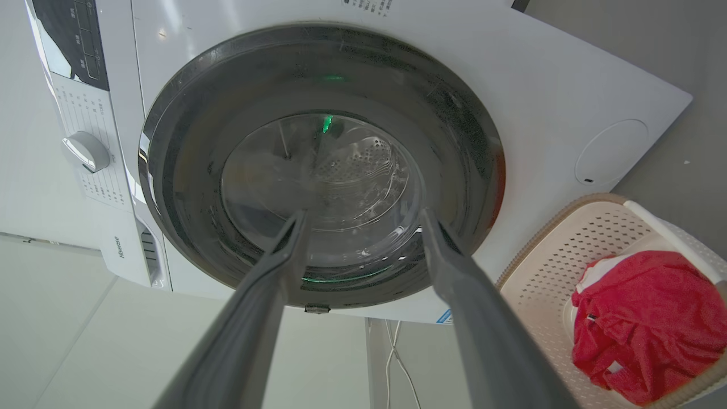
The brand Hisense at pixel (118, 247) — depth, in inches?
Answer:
Around 19.4 in
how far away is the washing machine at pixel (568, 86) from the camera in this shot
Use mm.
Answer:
Around 353 mm
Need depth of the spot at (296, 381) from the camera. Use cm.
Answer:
Around 119.2 cm
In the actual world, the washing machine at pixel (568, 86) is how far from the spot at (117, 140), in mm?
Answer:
Around 597 mm
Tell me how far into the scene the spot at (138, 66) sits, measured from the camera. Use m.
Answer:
Around 0.313 m
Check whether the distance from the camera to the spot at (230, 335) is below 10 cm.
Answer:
Yes
